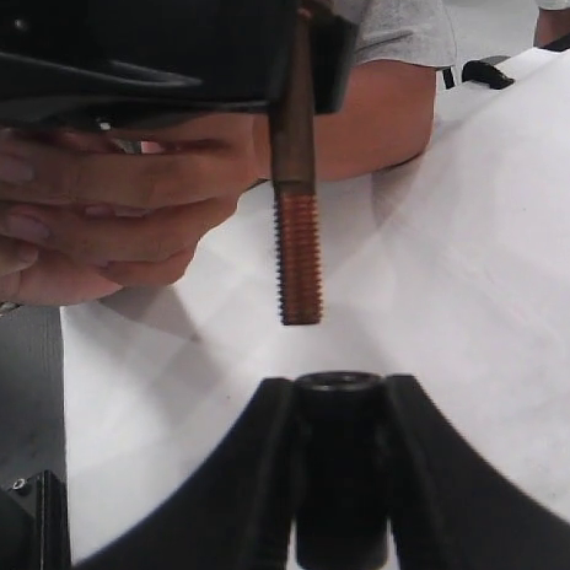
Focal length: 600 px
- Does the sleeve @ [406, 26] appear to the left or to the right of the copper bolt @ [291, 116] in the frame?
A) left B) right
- B
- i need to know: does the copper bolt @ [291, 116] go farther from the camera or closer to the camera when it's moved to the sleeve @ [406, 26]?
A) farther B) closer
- A
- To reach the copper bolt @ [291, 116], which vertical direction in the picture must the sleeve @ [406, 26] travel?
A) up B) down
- B
